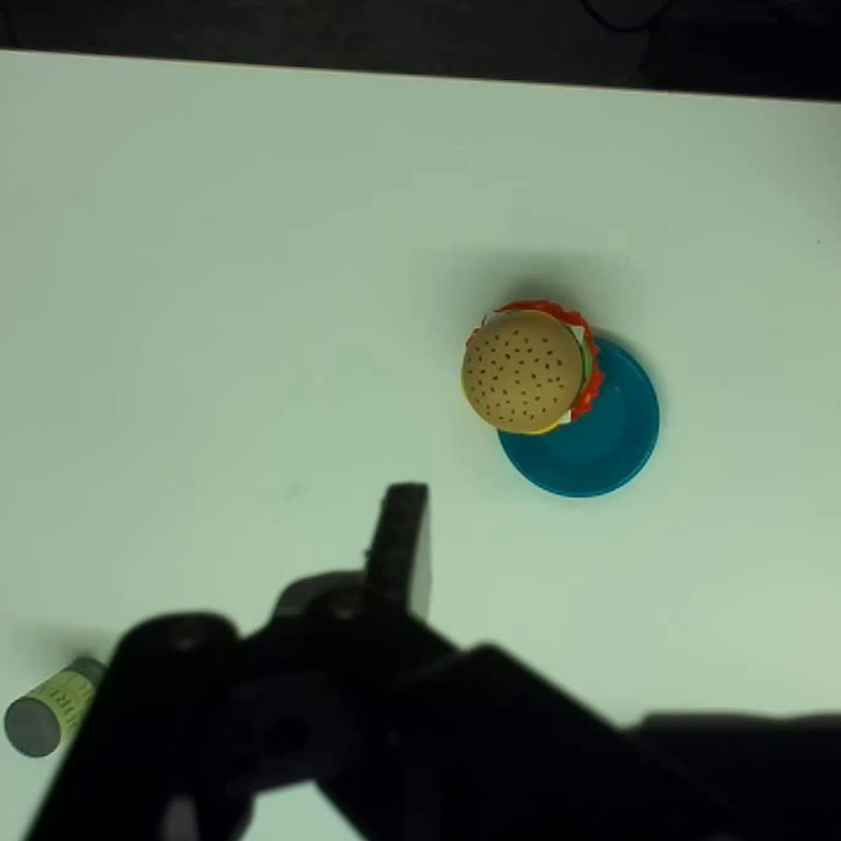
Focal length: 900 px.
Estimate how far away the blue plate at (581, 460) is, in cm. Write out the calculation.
Physical span ~ 9.4 cm
Opposite edges: (536, 484), (647, 376)
Span in pixels = sqrt((647 - 536)**2 + (484 - 376)**2) = 155 px
Distance = focal length * physical span / span in pixels = 900 * 9.4 / 155 = 54.6 cm
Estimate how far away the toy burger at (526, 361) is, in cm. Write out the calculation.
Physical span ~ 7.2 cm
Opposite edges: (503, 306), (555, 427)
Span in pixels = sqrt((555 - 503)**2 + (427 - 306)**2) = 132 px
Distance = focal length * physical span / span in pixels = 900 * 7.2 / 132 = 49.1 cm
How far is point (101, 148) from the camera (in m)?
0.597
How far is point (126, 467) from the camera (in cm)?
63.3
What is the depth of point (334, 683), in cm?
10.6
